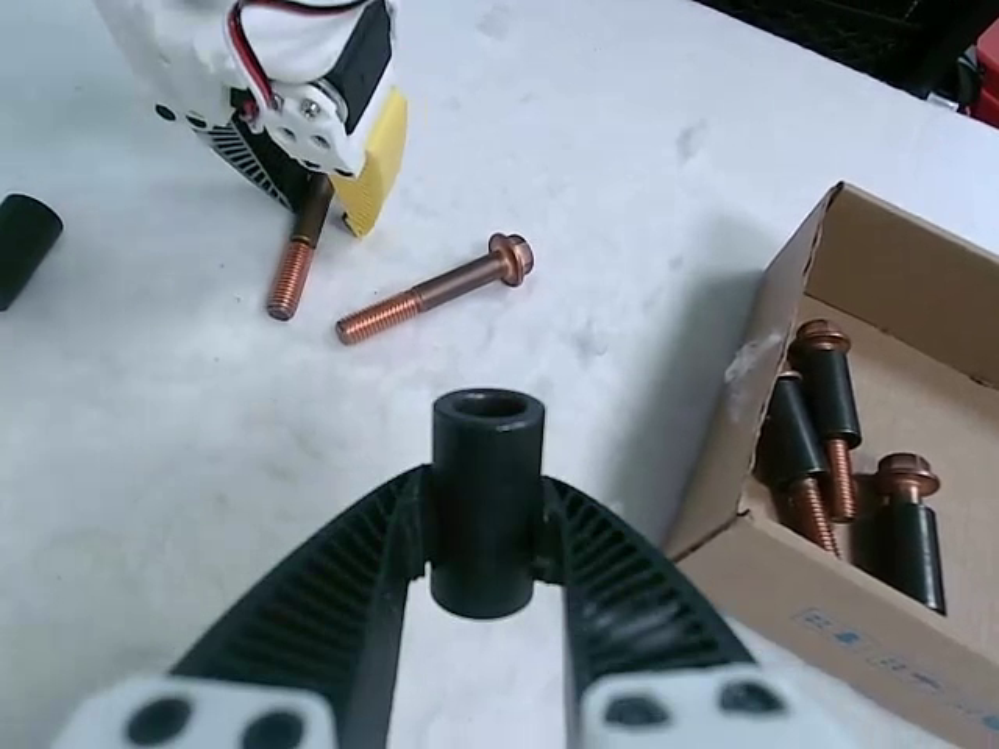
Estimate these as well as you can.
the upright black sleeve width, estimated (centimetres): 2.1
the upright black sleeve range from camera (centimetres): 12.4
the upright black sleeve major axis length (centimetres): 4.4
